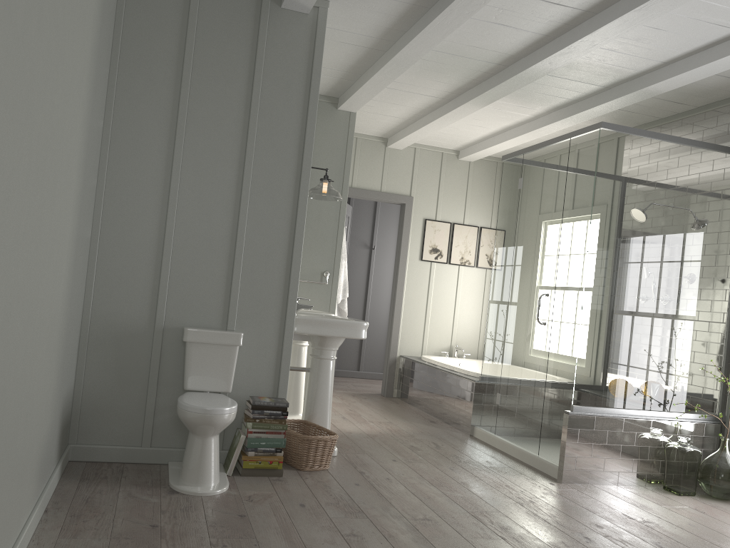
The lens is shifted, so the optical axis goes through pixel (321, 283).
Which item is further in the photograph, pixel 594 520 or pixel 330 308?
pixel 330 308

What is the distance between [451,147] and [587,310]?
10.7ft

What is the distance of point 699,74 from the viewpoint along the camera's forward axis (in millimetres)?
3999

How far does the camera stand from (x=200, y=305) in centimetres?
359

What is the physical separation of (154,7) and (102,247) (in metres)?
1.36

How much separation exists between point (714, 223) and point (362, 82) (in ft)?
8.93

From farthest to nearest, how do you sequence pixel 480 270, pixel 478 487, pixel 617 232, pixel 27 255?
pixel 480 270, pixel 617 232, pixel 478 487, pixel 27 255

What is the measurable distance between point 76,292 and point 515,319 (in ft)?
10.6

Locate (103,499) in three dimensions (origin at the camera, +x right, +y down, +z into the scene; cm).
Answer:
(-100, 99, 290)

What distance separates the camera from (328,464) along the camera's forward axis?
3797 millimetres

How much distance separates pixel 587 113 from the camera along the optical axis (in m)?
4.99

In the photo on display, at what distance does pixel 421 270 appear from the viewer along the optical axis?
693 cm

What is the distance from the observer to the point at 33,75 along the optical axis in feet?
5.55

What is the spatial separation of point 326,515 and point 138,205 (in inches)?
75.5

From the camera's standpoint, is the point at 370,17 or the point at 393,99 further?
the point at 393,99

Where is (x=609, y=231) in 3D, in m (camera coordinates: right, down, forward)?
(1.90, -0.34, 4.15)

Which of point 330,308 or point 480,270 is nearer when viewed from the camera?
point 330,308

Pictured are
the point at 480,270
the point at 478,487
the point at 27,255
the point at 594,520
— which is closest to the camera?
the point at 27,255

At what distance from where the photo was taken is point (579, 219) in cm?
424

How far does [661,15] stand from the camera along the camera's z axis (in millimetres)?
3294

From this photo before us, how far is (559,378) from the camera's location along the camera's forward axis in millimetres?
4257

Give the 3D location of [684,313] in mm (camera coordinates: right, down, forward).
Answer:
(2492, 203, 4316)

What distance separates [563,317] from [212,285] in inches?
94.0
